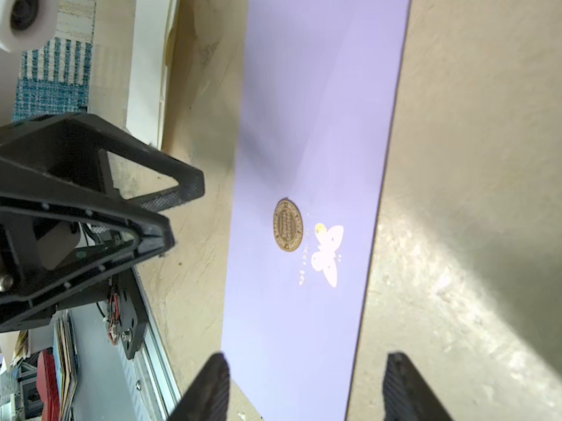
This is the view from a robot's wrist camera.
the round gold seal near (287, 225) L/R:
left
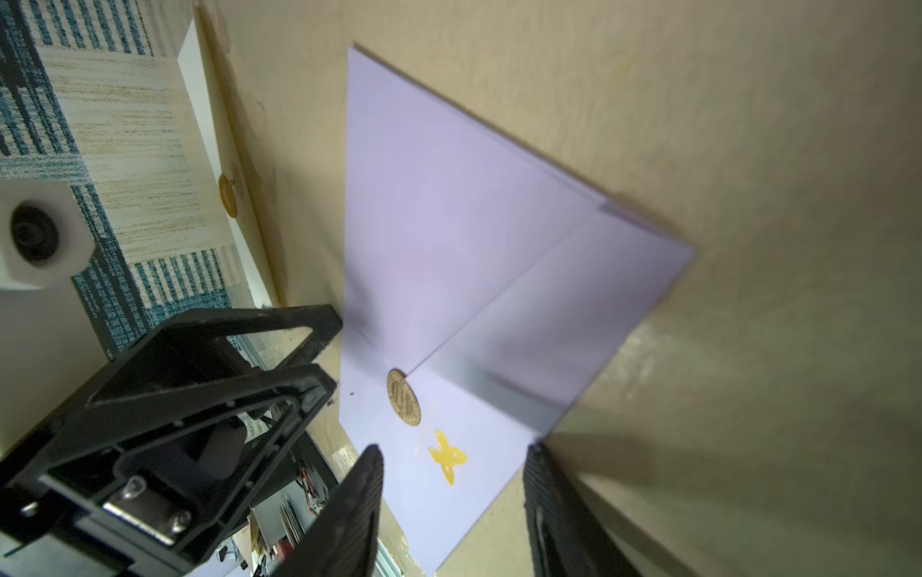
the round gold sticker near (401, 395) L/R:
left
